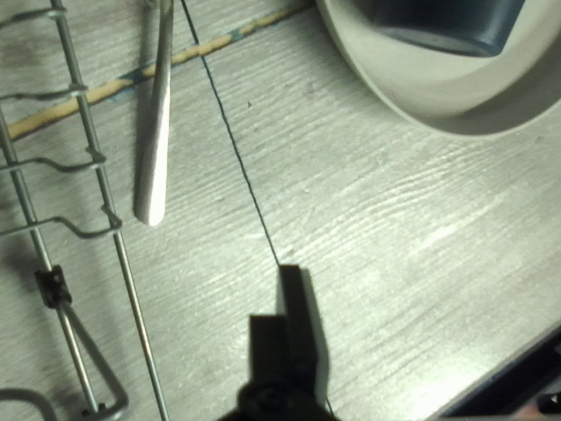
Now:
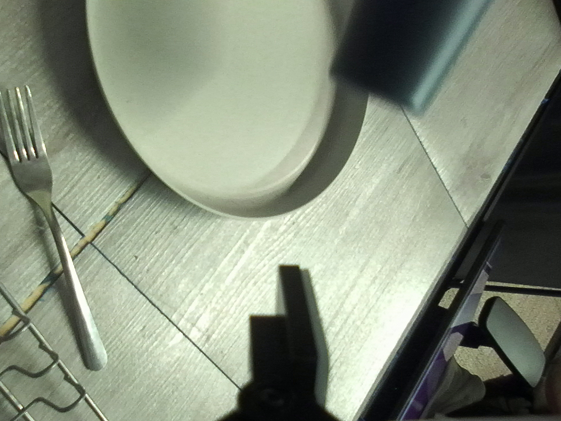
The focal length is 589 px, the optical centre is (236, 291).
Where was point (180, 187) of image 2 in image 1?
[342, 36]
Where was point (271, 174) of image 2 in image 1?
[451, 84]
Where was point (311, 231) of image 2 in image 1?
[465, 181]
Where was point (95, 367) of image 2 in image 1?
[145, 218]
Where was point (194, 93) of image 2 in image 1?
out of view
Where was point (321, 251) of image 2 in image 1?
[463, 211]
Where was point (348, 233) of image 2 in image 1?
[504, 207]
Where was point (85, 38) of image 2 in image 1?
out of view
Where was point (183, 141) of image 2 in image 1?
out of view
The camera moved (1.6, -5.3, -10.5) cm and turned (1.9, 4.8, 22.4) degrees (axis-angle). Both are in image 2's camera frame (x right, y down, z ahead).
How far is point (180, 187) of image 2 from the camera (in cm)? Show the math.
Match in image 1: (342, 36)
Lens distortion: small
Corrected for the turn = (342, 36) rotated by (-1.9, -4.8, -22.4) degrees = (193, 48)
Parallax in y = 48 - 187 = -139 px
Pixels from centre = 48 - 291 = -243 px
Depth = (focal length · move down - pixels from centre · move ahead) / parallax = (589 · (-5.3) - (-243) · (-10.5)) / (-139) = (-3121.7 - 2551.5) / (-139) = -5673.2 / (-139) = 40.8 cm
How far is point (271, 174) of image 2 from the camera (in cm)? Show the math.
Match in image 1: (451, 84)
Lens distortion: small
Corrected for the turn = (451, 84) rotated by (-1.9, -4.8, -22.4) degrees = (308, 55)
Parallax in y = 55 - 174 = -119 px
Pixels from centre = 55 - 291 = -236 px
Depth = (focal length · move down - pixels from centre · move ahead) / parallax = (589 · (-5.3) - (-236) · (-10.5)) / (-119) = (-3121.7 - 2478) / (-119) = -5599.7 / (-119) = 47.1 cm
